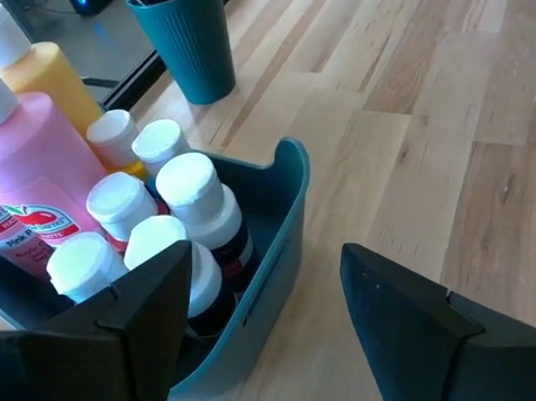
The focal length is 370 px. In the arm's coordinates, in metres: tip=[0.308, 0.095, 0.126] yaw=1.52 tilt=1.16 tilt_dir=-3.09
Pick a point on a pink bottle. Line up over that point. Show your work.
Pink bottle: at (21, 153)
Where the gripper would land: (305, 393)
Offset right in the picture ~ -0.094 m
Offset up in the picture ~ 0.053 m
Picture right, in the arm's axes = (cos(yaw), sin(yaw)) = (cos(1.52), sin(1.52)) = (0.051, 0.999)
Picture up, in the arm's axes = (-sin(yaw), cos(yaw)) = (-0.999, 0.051)
Move = offset right * picture right + offset up * picture up = -0.094 * (0.051, 0.999) + 0.053 * (-0.999, 0.051) = (-0.058, -0.091) m
Goal = tip + move = (0.308, 0.095) + (-0.058, -0.091) = (0.250, 0.004) m
Distance to move = sqrt((-0.058)**2 + (-0.091)**2) = 0.108 m
Lined up already (within 0.02 m)? 0.108 >= 0.02, so no
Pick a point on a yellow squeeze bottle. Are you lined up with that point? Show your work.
Yellow squeeze bottle: at (32, 65)
Where the gripper would land: (305, 393)
Offset right in the picture ~ -0.109 m
Offset up in the picture ~ 0.117 m
Picture right, in the arm's axes = (cos(yaw), sin(yaw)) = (cos(1.52), sin(1.52)) = (0.051, 0.999)
Picture up, in the arm's axes = (-sin(yaw), cos(yaw)) = (-0.999, 0.051)
Move = offset right * picture right + offset up * picture up = -0.109 * (0.051, 0.999) + 0.117 * (-0.999, 0.051) = (-0.122, -0.103) m
Goal = tip + move = (0.308, 0.095) + (-0.122, -0.103) = (0.186, -0.008) m
Distance to move = sqrt((-0.122)**2 + (-0.103)**2) = 0.160 m
Lined up (within 0.02 m)? 0.160 >= 0.02, so no
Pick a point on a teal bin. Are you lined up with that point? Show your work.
Teal bin: at (183, 25)
Where the gripper would land: (305, 393)
Offset right in the picture ~ -0.054 m
Offset up in the picture ~ 0.246 m
Picture right, in the arm's axes = (cos(yaw), sin(yaw)) = (cos(1.52), sin(1.52)) = (0.051, 0.999)
Picture up, in the arm's axes = (-sin(yaw), cos(yaw)) = (-0.999, 0.051)
Move = offset right * picture right + offset up * picture up = -0.054 * (0.051, 0.999) + 0.246 * (-0.999, 0.051) = (-0.249, -0.041) m
Goal = tip + move = (0.308, 0.095) + (-0.249, -0.041) = (0.059, 0.054) m
Distance to move = sqrt((-0.249)**2 + (-0.041)**2) = 0.252 m
Lined up (within 0.02 m)? 0.252 >= 0.02, so no
